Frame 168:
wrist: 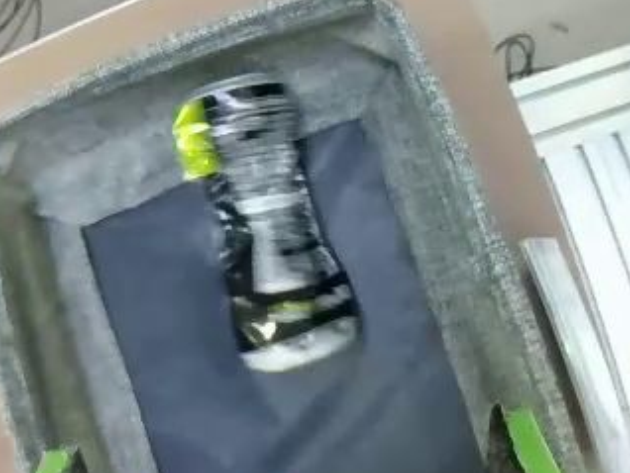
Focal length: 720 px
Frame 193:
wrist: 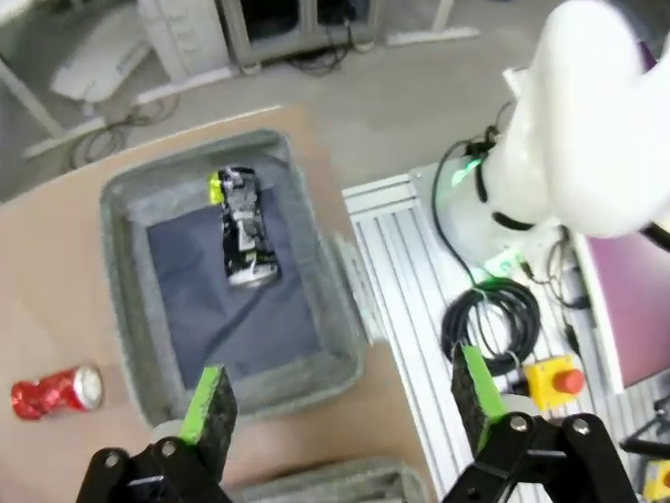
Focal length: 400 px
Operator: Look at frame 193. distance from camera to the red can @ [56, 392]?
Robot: 0.360 m
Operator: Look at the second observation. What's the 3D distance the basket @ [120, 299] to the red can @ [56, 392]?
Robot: 0.148 m
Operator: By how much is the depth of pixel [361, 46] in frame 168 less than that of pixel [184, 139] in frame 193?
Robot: 0.155 m
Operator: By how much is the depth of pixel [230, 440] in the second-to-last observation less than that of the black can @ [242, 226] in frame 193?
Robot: 0.062 m
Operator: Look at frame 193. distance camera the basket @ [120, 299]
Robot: 0.367 m
